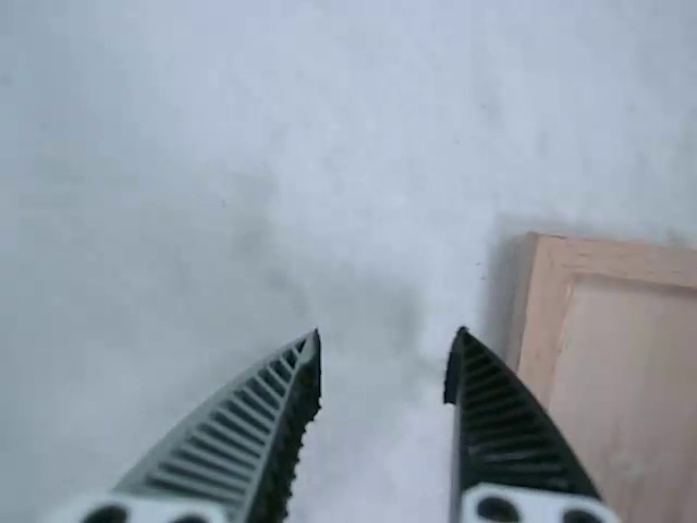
The depth of point (87, 408) is fourteen centimetres.
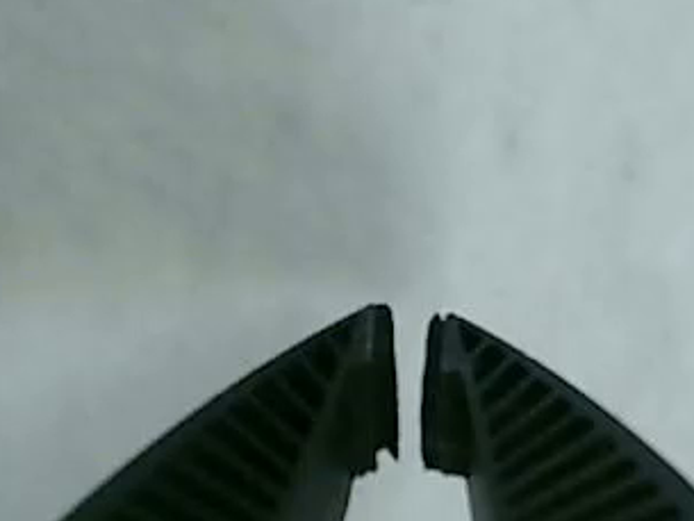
The depth of point (310, 342) is twelve centimetres.
